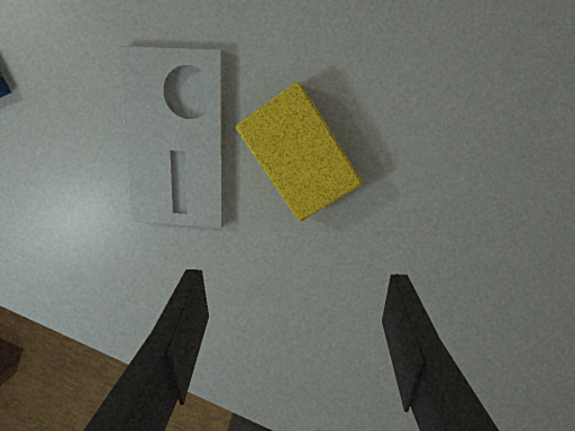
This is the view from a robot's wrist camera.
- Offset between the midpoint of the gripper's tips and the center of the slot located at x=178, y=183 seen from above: 110 mm
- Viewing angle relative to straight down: 17 deg
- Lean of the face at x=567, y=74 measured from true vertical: 90 deg
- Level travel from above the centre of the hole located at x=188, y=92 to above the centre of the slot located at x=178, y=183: 72 mm
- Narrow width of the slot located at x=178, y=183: 12 mm
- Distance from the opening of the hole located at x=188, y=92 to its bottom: 9 mm
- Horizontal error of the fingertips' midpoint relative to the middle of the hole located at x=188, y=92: 118 mm
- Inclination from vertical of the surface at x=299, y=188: 90 deg
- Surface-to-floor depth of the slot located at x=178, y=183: 4 mm
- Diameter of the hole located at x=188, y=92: 40 mm
